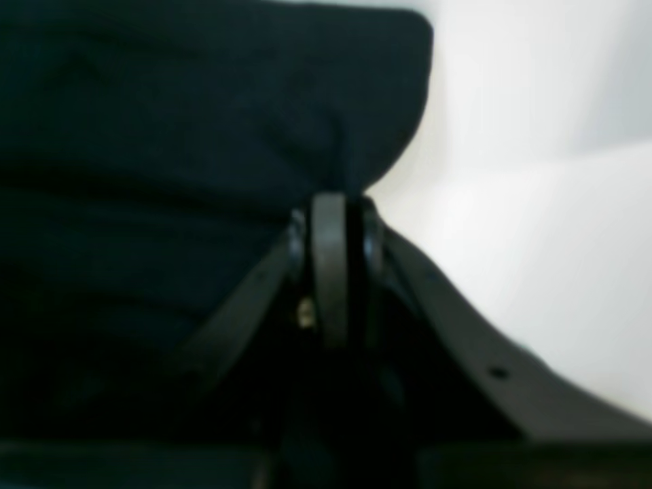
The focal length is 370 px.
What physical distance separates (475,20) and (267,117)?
0.288ft

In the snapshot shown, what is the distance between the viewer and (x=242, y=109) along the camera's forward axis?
0.401ft

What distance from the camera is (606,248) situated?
15.9 cm

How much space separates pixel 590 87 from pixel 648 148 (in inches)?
1.54

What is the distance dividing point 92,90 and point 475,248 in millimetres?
149

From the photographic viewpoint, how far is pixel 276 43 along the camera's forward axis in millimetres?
123

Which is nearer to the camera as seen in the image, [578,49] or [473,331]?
[473,331]

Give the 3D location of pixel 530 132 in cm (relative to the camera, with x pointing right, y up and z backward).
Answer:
(8.3, 4.6, -14.6)

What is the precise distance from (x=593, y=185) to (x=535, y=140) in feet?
0.113

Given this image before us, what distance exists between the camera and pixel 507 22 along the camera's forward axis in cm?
13.7

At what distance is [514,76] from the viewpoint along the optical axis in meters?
0.141

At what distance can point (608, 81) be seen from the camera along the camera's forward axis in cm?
14.4

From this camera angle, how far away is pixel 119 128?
122mm

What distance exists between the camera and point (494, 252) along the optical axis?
6.11 inches

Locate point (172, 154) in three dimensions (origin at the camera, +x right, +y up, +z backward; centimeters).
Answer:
(-4.9, 2.9, -12.2)

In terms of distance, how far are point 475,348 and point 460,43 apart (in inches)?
4.94

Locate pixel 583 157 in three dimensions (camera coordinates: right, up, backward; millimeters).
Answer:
(108, 36, -149)

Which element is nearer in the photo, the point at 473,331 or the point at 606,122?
the point at 473,331

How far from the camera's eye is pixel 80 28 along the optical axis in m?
0.121

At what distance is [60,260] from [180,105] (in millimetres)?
62

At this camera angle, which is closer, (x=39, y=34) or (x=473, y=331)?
(x=473, y=331)
